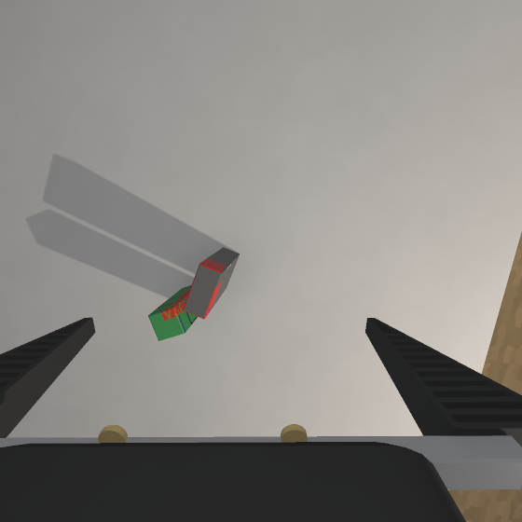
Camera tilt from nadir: 11 degrees
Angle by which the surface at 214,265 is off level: 89 degrees
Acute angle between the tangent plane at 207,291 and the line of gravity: 90 degrees
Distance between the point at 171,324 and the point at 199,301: 3cm
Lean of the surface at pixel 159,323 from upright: 90 degrees
